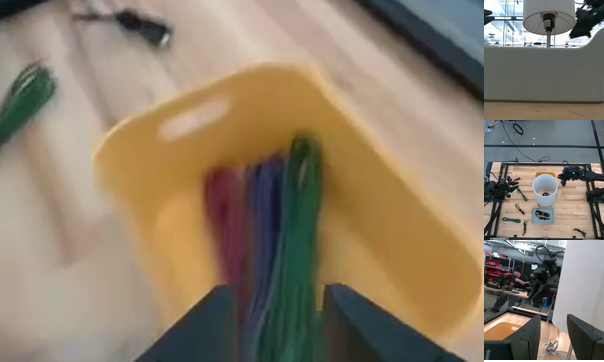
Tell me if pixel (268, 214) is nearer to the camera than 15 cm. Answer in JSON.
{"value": false}
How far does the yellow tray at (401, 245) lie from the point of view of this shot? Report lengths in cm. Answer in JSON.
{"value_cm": 29.3}
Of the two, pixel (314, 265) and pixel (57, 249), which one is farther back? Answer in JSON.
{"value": "pixel (57, 249)"}
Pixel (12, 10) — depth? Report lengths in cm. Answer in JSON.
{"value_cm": 56.1}
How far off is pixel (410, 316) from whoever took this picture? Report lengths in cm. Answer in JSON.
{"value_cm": 29.7}
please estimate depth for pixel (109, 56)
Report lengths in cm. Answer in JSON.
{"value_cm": 49.9}
